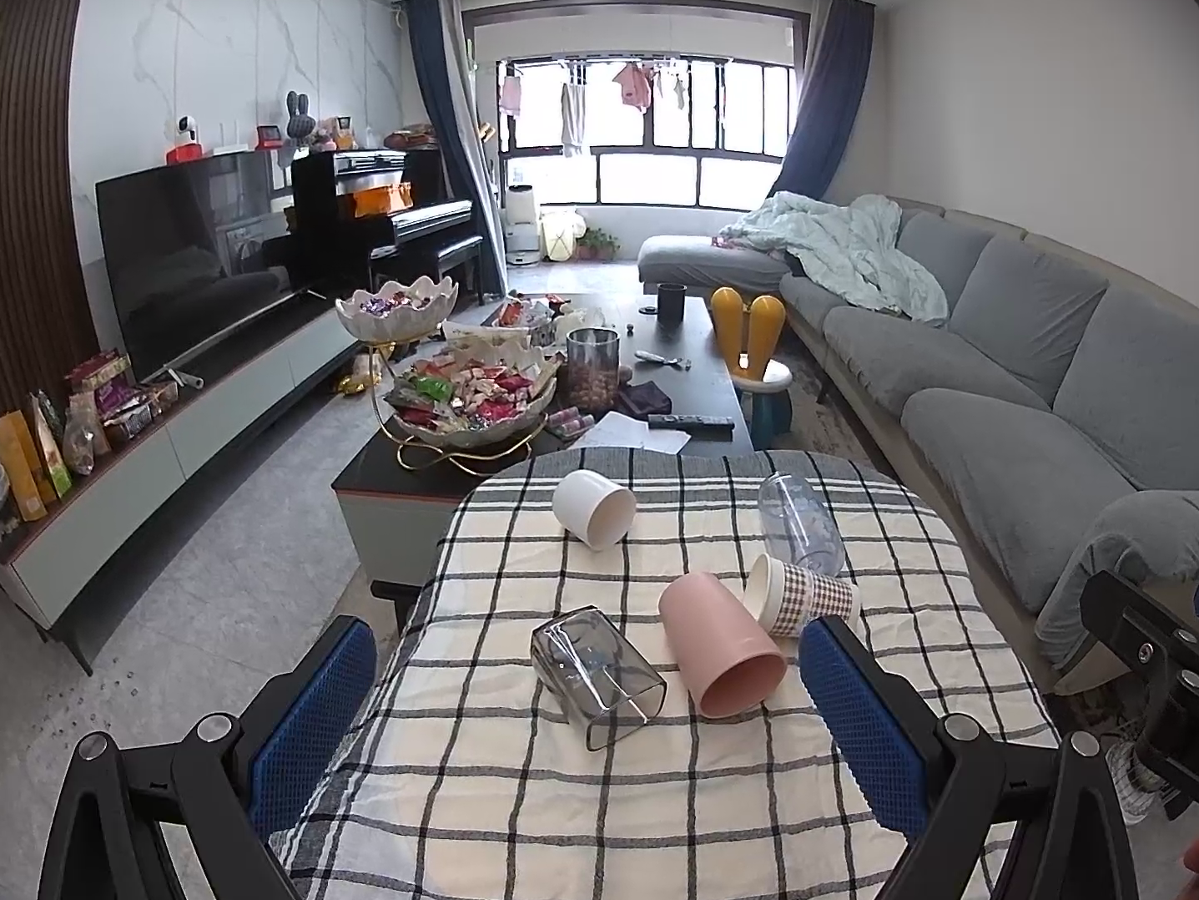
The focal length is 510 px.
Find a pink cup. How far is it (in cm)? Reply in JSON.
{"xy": [721, 655], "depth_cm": 32.9}
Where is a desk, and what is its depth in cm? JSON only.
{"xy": [677, 868], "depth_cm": 25.3}
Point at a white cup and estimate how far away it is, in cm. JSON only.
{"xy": [594, 507], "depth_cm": 47.9}
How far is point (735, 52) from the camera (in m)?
2.992
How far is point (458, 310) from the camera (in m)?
2.976
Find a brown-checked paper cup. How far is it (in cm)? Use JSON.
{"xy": [803, 594], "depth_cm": 38.1}
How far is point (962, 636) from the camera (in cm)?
38.5
